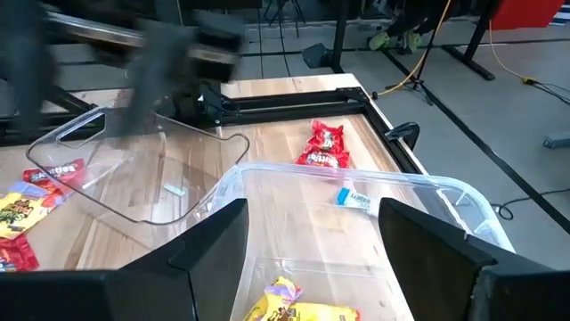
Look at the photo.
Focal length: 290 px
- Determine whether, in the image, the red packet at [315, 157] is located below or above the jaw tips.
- Above.
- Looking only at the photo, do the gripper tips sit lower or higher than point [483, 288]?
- Higher.
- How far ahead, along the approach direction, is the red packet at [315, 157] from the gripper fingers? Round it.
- 0.38 m.
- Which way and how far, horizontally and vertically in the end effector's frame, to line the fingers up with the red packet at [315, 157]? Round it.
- Right by 0.03 m, then down by 0.12 m.
